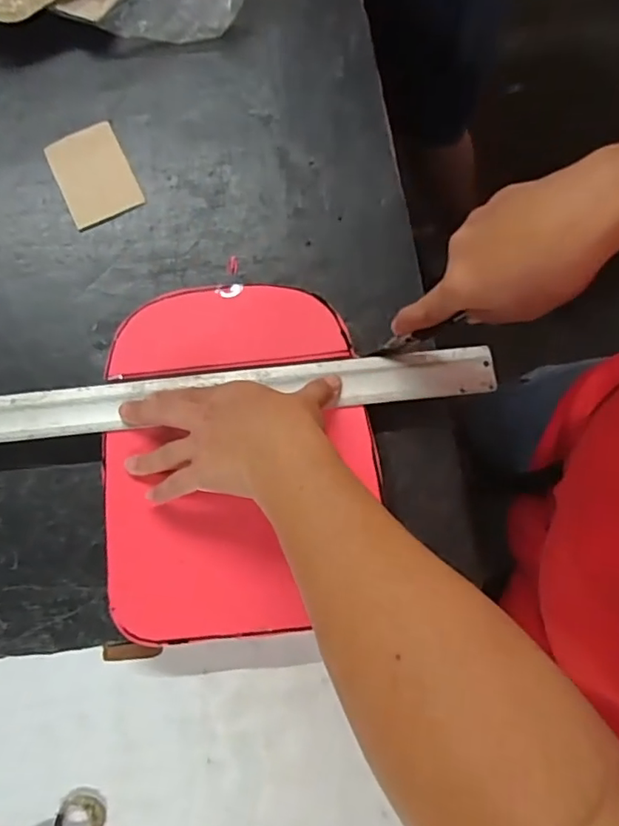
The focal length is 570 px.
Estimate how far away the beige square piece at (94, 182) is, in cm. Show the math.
Edge pixels: (72, 133), (111, 219)
True span ≈ 9.0 cm
Span in pixels = √((111 − 72)² + (219 − 133)²) = 94 px
Distance = focal length × true span ÷ span in pixels = 570 × 9.0 ÷ 94 = 54.6 cm
